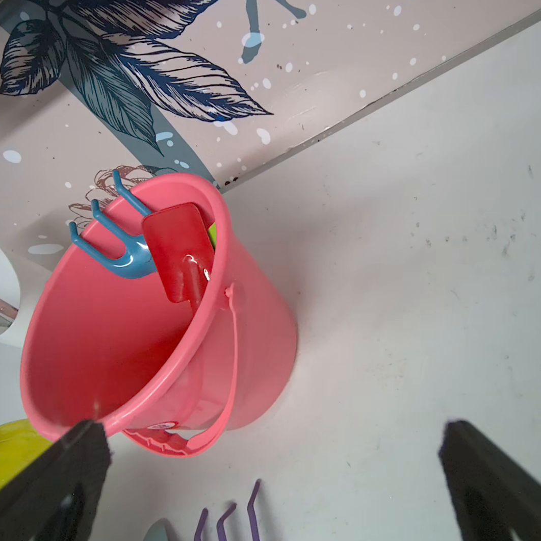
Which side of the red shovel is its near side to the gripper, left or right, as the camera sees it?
Right
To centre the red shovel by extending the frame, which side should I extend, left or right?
Left
